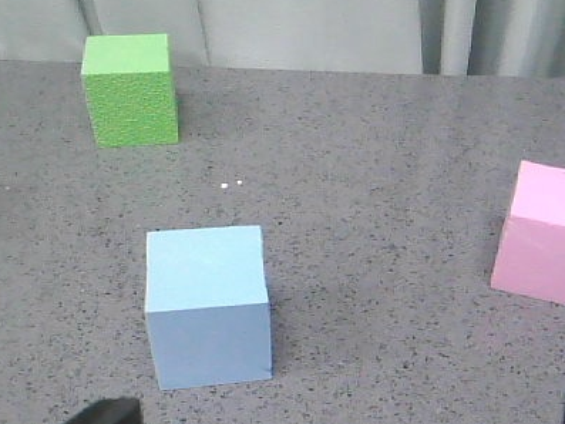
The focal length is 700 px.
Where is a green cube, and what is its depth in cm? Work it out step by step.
Position in the image: (128, 84)
Edge pixels: (126, 35), (132, 145)
Apparent size = sqrt((132 - 126)**2 + (145 - 35)**2) = 110 px
True size ~ 8.3 cm
Distance = focal length * true size / apparent size = 700 * 8.3 / 110 = 52.8 cm
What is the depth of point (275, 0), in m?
0.609
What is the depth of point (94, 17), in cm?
60.4
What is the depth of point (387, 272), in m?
0.448
